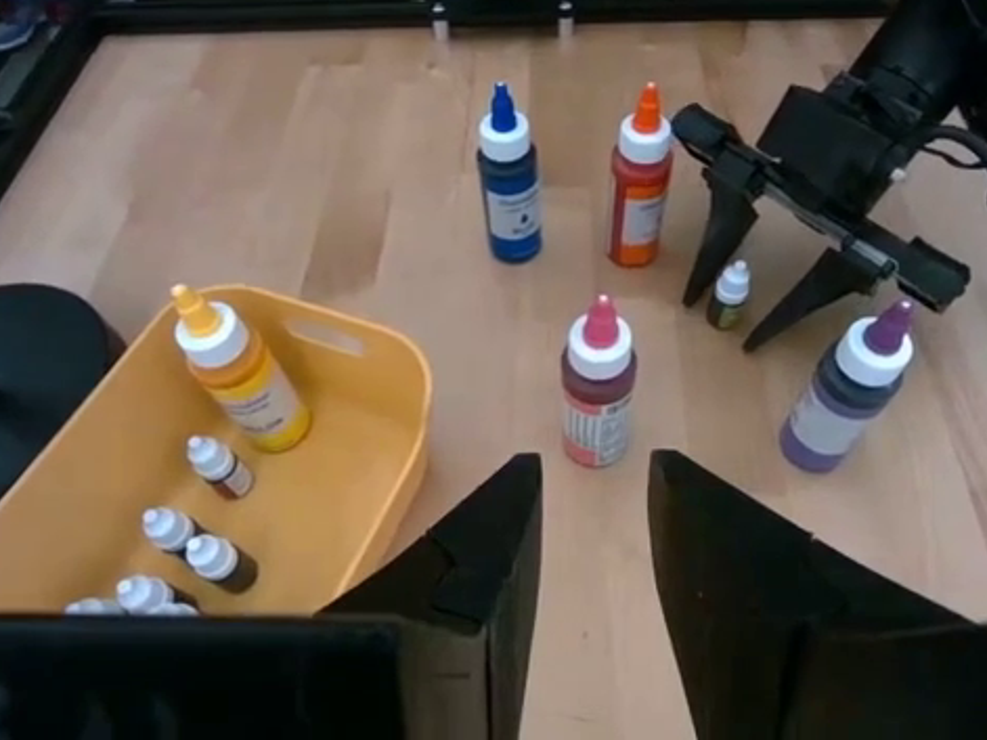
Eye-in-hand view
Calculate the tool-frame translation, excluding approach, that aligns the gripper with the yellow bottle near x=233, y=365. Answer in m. 0.148 left; 0.047 down
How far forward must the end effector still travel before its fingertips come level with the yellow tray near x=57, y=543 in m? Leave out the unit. 0.155
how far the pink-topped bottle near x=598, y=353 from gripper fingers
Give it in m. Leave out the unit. 0.179
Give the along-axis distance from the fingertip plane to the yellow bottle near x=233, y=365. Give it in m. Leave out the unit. 0.190
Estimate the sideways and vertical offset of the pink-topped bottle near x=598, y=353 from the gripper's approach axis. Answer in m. 0.015 right; 0.035 down
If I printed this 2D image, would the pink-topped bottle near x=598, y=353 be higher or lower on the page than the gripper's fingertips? higher
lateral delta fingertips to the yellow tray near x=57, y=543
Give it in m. 0.222 left
